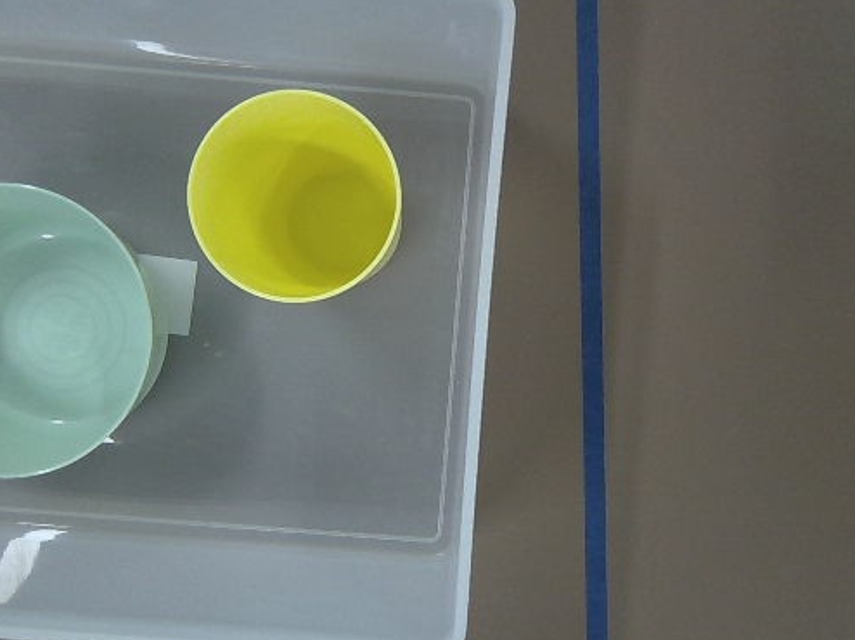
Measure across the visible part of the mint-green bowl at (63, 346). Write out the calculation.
True size ≈ 11.0 cm
Edge pixels: (65, 198), (65, 464)
Apparent size = 464 − 198 = 266 px
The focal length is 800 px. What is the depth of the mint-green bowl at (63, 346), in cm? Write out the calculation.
Depth = focal length × true size / apparent size = 800 × 11.0 / 266 = 33.1 cm
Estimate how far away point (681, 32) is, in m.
0.38
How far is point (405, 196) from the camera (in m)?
0.37
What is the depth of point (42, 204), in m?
0.34
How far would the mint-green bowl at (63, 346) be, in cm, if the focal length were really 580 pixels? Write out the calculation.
Depth = focal length × true size / apparent size = 580 × 11.0 / 266 = 24.0 cm
